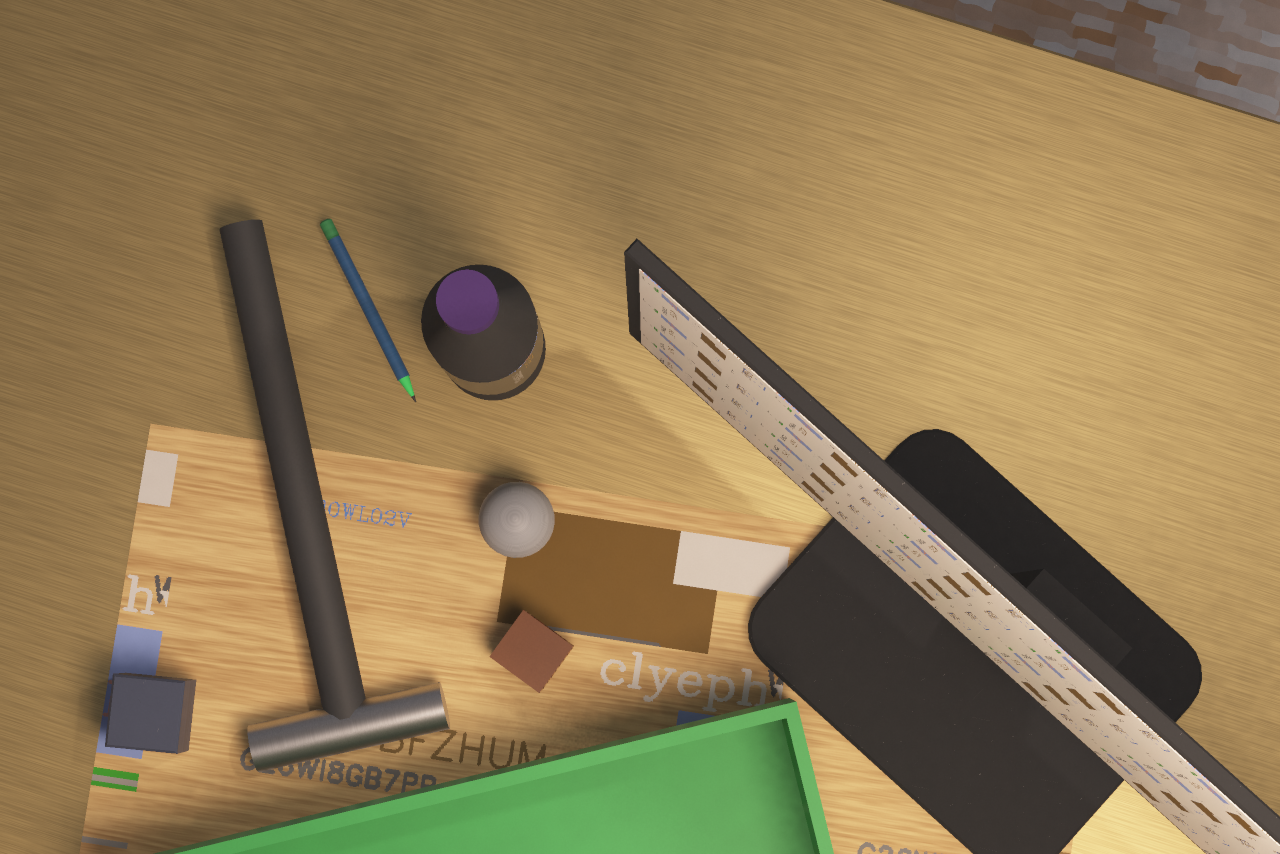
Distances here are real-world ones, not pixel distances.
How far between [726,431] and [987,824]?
266 millimetres

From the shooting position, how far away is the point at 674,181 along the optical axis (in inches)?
61.89

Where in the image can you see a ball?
(516,519)

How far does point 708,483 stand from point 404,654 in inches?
7.80

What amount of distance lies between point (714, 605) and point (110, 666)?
345 mm

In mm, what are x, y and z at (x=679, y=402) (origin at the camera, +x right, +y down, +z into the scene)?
(23, -14, 1563)

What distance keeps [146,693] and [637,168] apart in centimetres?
40.6

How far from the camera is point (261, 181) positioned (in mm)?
1573

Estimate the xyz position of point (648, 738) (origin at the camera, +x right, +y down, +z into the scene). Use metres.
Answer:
(0.005, 0.168, 1.474)

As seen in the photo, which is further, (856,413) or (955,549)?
(856,413)

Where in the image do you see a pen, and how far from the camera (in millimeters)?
(367, 305), 1560 millimeters

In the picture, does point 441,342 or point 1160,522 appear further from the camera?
point 1160,522

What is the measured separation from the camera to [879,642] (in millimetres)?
1542

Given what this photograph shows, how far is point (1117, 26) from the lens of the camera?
2380 mm

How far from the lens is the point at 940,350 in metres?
1.564

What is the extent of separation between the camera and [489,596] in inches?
61.19

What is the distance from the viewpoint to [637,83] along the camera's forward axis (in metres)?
1.576

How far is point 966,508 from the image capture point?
5.076 feet

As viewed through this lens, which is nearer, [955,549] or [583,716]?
[955,549]
